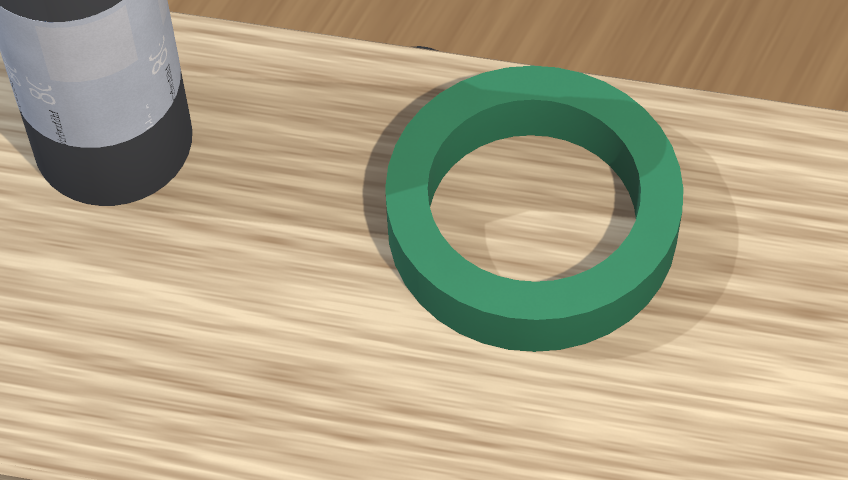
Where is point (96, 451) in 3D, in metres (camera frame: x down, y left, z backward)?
(0.073, 0.113, -0.744)

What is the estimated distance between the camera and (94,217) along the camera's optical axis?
792 millimetres

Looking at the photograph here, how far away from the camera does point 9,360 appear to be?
0.763m

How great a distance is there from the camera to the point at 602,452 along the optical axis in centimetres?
74.1

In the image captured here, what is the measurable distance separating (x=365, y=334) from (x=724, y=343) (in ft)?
0.417

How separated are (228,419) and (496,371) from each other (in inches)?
3.75

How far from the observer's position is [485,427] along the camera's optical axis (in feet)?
2.449

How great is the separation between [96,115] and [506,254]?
0.511 ft

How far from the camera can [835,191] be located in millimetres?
792

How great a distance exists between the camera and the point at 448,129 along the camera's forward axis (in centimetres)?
78.0

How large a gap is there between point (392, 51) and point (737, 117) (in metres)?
0.134

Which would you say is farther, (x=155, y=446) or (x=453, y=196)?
(x=453, y=196)

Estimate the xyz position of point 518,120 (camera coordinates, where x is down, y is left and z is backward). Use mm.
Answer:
(-44, -35, -797)

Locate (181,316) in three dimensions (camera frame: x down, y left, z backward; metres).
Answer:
(0.027, 0.087, -0.770)

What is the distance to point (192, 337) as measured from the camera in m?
0.766

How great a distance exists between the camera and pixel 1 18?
2.315ft

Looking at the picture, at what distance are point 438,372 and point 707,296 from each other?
3.97 inches

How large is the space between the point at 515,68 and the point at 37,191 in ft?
0.599

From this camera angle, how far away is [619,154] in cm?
78.5
